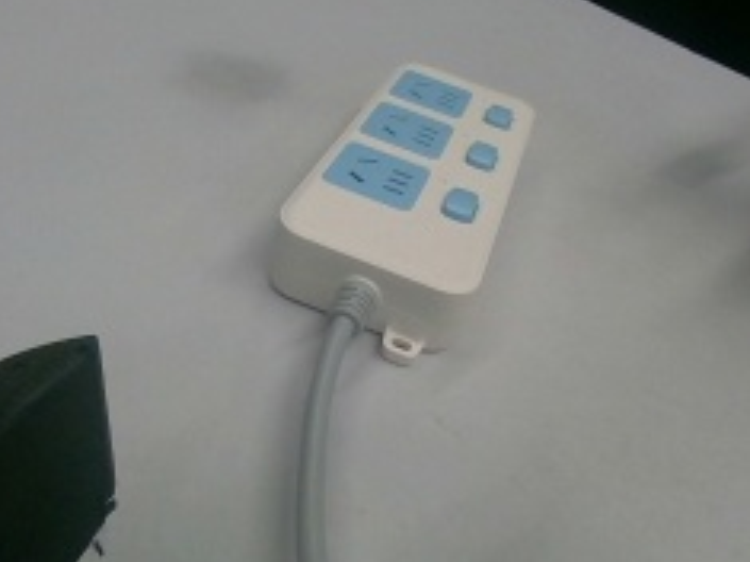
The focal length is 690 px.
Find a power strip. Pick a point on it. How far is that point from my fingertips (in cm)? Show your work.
Where the fingertips would meet: at (445, 352), depth ~ 11.2 cm
Power strip: at (394, 209), depth ~ 24.1 cm
Forward = object depth - fingertip depth = 24.1 - 11.2 = 12.9 cm
Right of the fingertips ~ -0.6 cm
Down from the fingertips ~ -4.2 cm
Total distance = sqrt(forward**2 + right**2 + down**2) = sqrt(12.9**2 + (-0.6)**2 + (-4.2)**2) = 13.6 cm
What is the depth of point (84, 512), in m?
0.081
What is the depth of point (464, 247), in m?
0.235
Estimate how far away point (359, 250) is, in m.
0.220
